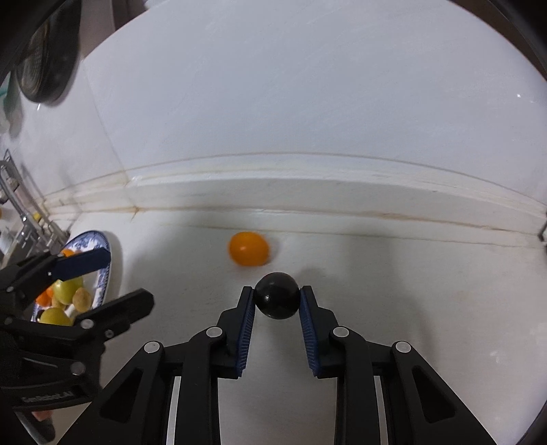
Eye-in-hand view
Depth estimate for the surface at (331, 387), please.
Answer: roughly 11 cm
Could you estimate how far the surface at (389, 115) is from the camera?
Answer: roughly 14 cm
Which sits closer to the camera, the surface at (195, 121) or the surface at (279, 330), in this frame?
Answer: the surface at (279, 330)
Can you tell me whether the surface at (206, 317) or the surface at (270, 370) is closer to the camera?
Answer: the surface at (270, 370)
